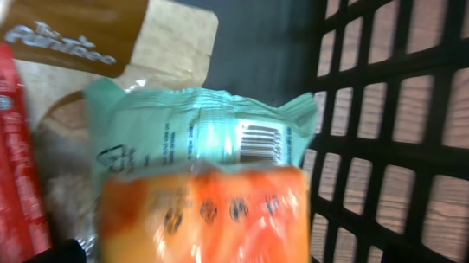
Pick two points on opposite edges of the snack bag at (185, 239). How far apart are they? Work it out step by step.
True size: about 5.3 cm
Opposite edges: (99, 239), (307, 239)
Size in pixels = 307 - 99 = 208 px
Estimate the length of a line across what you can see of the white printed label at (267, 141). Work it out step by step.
True size: about 1.7 cm
Opposite edges: (237, 140), (284, 143)
Size in pixels = sqrt((284 - 237)^2 + (143 - 140)^2) = 47 px
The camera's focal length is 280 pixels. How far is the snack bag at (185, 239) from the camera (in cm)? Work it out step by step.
Distance from the camera = focal length * true size / size in pixels = 280 * 5.3 / 208 = 7.1 cm
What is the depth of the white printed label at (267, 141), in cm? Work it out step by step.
Distance from the camera = focal length * true size / size in pixels = 280 * 1.7 / 47 = 10.1 cm
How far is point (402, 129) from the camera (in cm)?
11.5
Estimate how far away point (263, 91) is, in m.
0.20
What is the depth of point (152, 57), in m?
0.17
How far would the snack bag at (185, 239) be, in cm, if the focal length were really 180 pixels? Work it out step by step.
Distance from the camera = focal length * true size / size in pixels = 180 * 5.3 / 208 = 4.6 cm
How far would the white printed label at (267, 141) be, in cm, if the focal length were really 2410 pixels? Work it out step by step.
Distance from the camera = focal length * true size / size in pixels = 2410 * 1.7 / 47 = 87.2 cm
